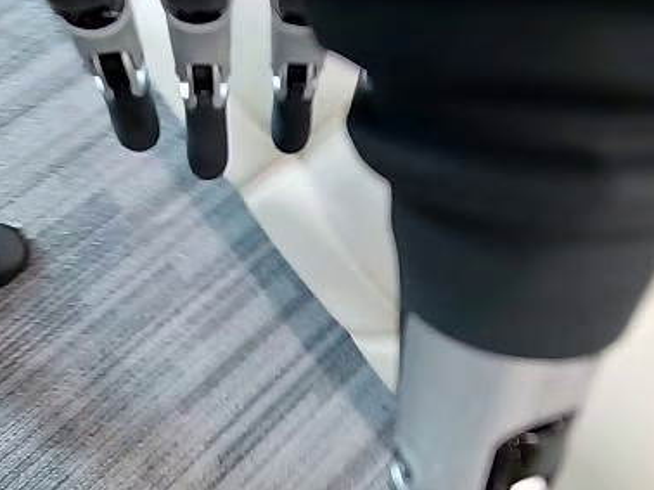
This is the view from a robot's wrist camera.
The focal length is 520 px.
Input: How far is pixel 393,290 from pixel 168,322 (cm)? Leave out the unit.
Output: 27.1
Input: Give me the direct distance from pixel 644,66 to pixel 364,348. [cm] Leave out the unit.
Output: 52.8
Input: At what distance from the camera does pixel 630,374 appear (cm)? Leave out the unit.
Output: 34.2
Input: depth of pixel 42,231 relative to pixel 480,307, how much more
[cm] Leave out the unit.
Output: 46.2
